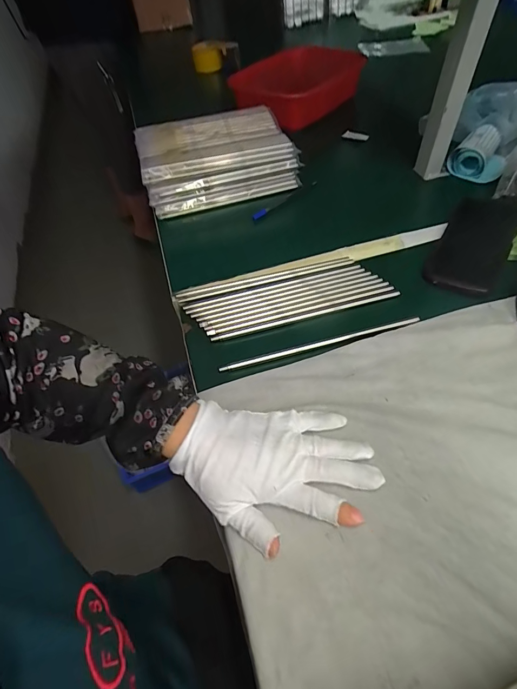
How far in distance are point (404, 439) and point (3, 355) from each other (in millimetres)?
336

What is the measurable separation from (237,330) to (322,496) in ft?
0.668

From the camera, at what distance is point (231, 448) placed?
0.978ft

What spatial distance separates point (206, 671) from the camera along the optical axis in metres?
0.344

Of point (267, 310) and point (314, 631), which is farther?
point (267, 310)

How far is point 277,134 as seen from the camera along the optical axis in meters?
0.631

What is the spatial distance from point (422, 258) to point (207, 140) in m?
0.407

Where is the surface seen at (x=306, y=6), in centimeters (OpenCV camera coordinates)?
(19.8, -138.3, 150.6)

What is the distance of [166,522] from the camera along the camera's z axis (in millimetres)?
997

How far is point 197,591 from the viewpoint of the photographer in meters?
0.390

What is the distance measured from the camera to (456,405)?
34.9 centimetres

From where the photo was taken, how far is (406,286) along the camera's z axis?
0.450m

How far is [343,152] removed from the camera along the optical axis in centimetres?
77.5

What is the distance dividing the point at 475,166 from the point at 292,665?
70.5 centimetres

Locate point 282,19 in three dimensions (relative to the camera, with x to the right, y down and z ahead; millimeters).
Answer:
(98, -1350, 1528)

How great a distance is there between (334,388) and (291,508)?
12.6 centimetres

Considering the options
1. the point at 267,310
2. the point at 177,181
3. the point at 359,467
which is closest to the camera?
the point at 359,467

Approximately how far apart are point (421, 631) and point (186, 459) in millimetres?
201

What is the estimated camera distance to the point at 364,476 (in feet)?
0.996

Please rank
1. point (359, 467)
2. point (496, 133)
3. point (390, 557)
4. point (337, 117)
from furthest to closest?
1. point (337, 117)
2. point (496, 133)
3. point (359, 467)
4. point (390, 557)

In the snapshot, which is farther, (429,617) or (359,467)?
(359,467)

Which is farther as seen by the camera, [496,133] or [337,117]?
[337,117]

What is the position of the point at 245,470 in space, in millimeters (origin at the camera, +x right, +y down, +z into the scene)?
(-11, 100, 293)
